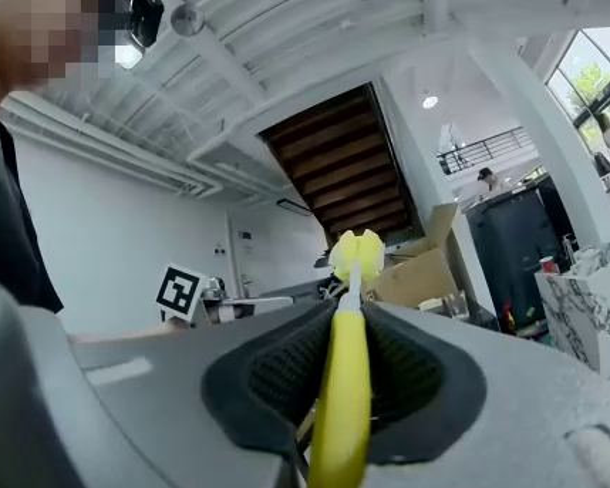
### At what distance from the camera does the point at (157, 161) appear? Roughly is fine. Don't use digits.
One hundred eighty-eight centimetres.

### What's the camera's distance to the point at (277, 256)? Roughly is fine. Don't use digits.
Four hundred nine centimetres.

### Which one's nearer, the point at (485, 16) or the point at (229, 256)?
The point at (485, 16).

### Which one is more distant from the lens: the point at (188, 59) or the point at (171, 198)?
The point at (171, 198).

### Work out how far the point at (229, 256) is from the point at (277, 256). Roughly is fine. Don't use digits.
One hundred thirteen centimetres.

